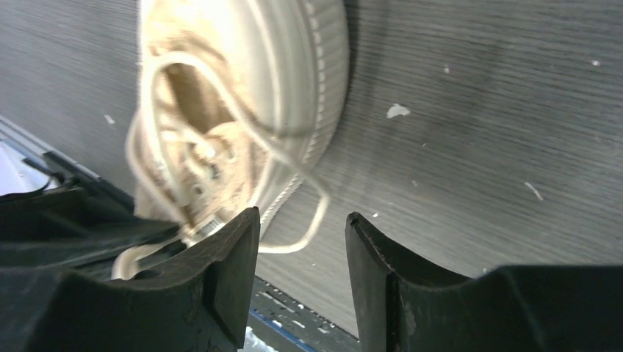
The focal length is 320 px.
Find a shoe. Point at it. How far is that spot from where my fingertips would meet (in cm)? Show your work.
Where the fingertips would meet: at (301, 218), depth ≈ 14.9 cm
Shoe: at (243, 75), depth ≈ 11.7 cm
Ahead = object depth - fingertip depth = 11.7 - 14.9 = -3.2 cm
Right of the fingertips ≈ -2.1 cm
Down from the fingertips ≈ -5.7 cm
Distance = √(ahead² + right² + down²) = √((-3.2)² + (-2.1)² + (-5.7)²) = 6.9 cm
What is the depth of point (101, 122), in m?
0.31
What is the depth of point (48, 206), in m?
0.17
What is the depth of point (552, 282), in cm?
3.4
